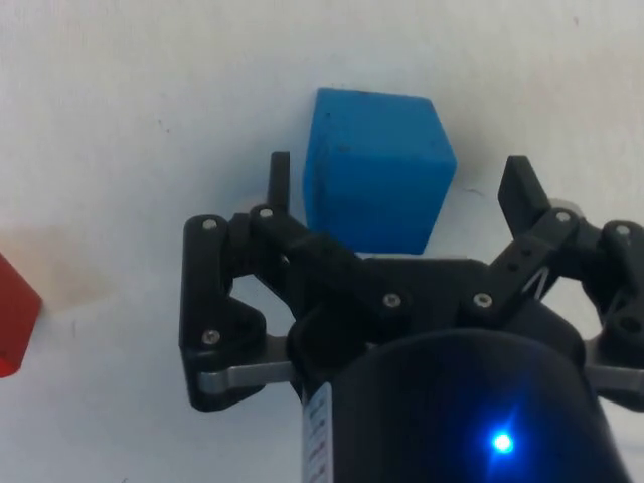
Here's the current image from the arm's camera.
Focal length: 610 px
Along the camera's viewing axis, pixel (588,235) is 17.8 cm out.
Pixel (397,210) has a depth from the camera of 24.2 cm.
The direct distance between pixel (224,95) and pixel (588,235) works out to 15.5 cm.
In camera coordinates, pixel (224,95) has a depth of 25.7 cm.
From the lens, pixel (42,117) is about 25.6 cm away.
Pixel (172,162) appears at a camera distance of 27.6 cm.
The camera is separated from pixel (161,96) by 25.5 cm.
